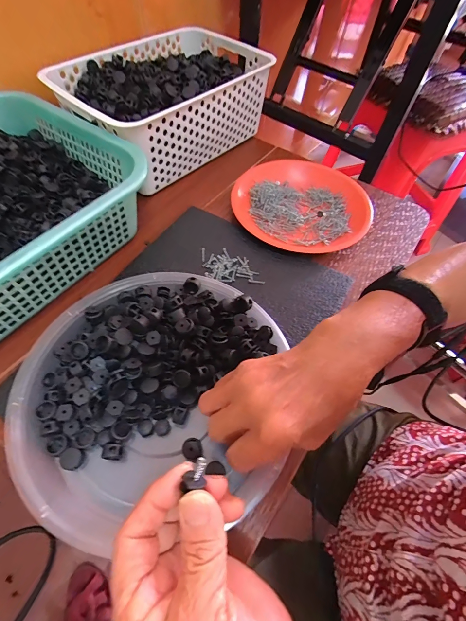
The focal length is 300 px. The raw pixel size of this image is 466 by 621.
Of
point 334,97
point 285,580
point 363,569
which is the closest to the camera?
point 363,569

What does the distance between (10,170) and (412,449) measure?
22.79 inches

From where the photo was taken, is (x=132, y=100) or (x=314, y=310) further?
(x=132, y=100)

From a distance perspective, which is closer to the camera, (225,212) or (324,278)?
(324,278)

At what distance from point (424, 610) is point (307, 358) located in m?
0.220

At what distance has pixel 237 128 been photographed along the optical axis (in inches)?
19.42

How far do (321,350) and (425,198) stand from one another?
108.0 centimetres

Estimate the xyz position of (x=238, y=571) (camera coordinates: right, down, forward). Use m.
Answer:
(0.003, 0.155, 0.176)

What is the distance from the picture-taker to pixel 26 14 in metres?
0.443

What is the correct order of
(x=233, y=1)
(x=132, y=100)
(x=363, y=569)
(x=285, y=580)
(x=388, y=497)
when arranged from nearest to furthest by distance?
(x=363, y=569) → (x=388, y=497) → (x=285, y=580) → (x=132, y=100) → (x=233, y=1)

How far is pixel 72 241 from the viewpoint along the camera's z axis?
311mm

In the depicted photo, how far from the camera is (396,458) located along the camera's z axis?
1.158 ft

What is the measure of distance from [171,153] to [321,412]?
395mm

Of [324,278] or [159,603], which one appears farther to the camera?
[324,278]

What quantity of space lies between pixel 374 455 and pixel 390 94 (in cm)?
79.9

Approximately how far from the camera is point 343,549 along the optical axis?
326 millimetres

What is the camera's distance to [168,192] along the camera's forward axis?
1.533 ft

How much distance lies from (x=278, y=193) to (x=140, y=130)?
20.4cm

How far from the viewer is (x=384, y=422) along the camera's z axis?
0.427 metres

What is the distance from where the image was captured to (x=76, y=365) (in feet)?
0.882

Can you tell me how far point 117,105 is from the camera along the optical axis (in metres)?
0.400

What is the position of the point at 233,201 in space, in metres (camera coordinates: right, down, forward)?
(0.001, -0.157, 0.430)

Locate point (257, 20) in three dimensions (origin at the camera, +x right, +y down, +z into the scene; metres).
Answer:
(0.047, -0.556, 0.576)
